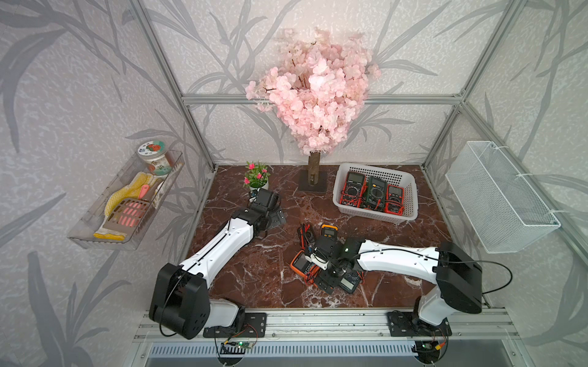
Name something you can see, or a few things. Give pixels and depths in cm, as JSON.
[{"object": "red ANENG DT9205A multimeter", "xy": [353, 193], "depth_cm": 100.3}]
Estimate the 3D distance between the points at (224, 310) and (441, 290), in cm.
51.5
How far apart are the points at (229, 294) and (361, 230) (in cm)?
57.9
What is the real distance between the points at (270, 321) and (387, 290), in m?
0.430
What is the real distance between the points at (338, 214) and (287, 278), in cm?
35.5
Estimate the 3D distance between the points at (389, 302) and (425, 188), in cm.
60.9
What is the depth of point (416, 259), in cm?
48.3
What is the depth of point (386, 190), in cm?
104.7
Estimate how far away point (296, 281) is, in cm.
85.0
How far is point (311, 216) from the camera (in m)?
1.030
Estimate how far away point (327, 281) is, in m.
0.704
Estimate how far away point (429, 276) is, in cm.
45.8
